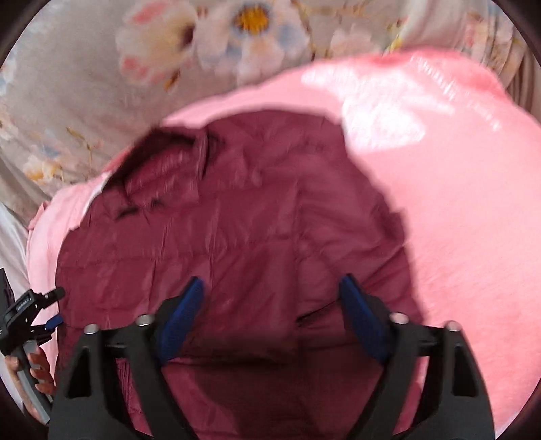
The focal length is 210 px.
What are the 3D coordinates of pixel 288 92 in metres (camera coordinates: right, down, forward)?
(0.032, -0.225, 0.319)

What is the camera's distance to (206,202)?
0.20 meters

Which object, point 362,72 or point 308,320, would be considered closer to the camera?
point 308,320

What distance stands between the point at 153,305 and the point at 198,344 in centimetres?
7.1

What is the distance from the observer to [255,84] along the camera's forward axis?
0.38 meters

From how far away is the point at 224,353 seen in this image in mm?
115

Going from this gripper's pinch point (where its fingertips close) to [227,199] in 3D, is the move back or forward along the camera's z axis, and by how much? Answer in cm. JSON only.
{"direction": "forward", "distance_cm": 5.6}

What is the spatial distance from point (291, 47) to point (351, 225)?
1.300 ft

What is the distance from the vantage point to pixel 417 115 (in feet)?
0.66

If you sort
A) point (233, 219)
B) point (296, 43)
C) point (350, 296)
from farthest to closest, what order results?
point (296, 43)
point (233, 219)
point (350, 296)

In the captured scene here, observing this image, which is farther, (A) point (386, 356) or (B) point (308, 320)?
(B) point (308, 320)

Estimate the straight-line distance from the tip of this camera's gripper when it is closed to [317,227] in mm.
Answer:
46

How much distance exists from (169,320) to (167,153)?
28.9 centimetres

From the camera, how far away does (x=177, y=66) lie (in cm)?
28.7

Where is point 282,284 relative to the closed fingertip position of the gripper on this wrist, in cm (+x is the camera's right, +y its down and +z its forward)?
(0.7, 0.6, 0.1)

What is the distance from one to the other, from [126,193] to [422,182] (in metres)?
0.42

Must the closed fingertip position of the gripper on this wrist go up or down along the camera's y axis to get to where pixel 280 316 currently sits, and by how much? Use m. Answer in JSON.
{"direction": "down", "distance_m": 0.024}

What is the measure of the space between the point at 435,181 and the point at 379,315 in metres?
0.16

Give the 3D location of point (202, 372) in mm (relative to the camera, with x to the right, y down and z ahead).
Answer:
(-47, 106, 110)

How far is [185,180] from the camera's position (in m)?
0.23

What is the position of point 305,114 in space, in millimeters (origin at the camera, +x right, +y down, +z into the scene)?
(42, -125, 223)

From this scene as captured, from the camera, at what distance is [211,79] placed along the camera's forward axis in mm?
343

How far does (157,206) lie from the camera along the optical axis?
231 mm

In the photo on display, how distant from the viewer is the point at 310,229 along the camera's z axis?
143 millimetres

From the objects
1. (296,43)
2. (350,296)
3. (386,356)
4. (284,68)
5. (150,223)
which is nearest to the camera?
(386,356)

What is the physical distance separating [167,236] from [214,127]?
15.6 centimetres
